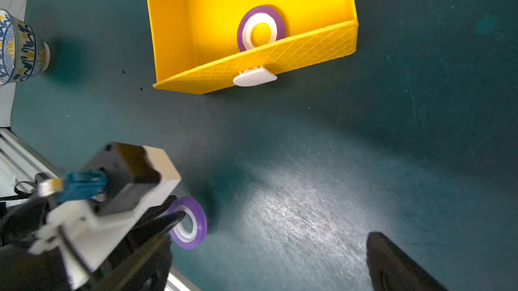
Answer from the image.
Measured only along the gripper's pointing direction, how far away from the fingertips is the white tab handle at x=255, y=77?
133 millimeters
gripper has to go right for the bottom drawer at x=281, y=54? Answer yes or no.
yes
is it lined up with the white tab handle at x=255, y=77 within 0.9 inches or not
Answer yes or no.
no
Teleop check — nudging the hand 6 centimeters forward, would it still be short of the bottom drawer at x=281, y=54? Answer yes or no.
yes
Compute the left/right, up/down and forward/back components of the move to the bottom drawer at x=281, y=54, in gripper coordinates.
11 millimeters to the right / 64 millimeters up / 117 millimeters forward
